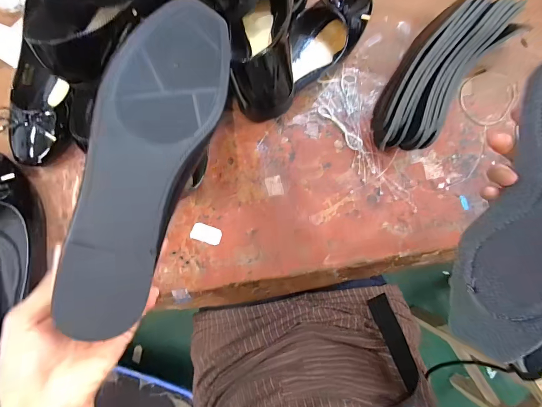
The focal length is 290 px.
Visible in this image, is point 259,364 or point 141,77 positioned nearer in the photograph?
point 141,77

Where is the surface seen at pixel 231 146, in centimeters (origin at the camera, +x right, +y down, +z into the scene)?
(-5.6, -8.0, 40.3)

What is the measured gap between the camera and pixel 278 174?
1.322 feet

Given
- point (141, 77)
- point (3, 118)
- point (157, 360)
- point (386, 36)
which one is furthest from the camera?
point (157, 360)

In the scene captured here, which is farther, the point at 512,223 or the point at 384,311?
the point at 384,311

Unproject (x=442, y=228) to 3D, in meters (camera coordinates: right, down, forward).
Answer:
(0.237, 0.034, 0.408)

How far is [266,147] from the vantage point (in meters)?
0.405

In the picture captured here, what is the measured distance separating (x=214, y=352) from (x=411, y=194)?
36.8cm

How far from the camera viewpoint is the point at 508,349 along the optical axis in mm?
216

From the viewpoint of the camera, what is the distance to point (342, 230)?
1.314 feet

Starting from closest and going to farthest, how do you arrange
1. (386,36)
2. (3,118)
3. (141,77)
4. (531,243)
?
(141,77) < (531,243) < (3,118) < (386,36)

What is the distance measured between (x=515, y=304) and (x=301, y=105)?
31.9cm

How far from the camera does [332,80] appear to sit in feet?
1.366

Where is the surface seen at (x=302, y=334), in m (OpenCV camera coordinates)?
(0.043, 0.183, 0.416)

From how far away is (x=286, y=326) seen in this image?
1.429 ft

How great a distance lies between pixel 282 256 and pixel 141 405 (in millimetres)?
977

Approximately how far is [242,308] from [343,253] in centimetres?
18.2

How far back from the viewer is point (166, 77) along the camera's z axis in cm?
19.2

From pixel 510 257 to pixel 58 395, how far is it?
34.8 cm

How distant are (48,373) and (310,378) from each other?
10.67 inches

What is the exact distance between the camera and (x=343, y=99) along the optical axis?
1.365ft

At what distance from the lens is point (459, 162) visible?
0.421 meters
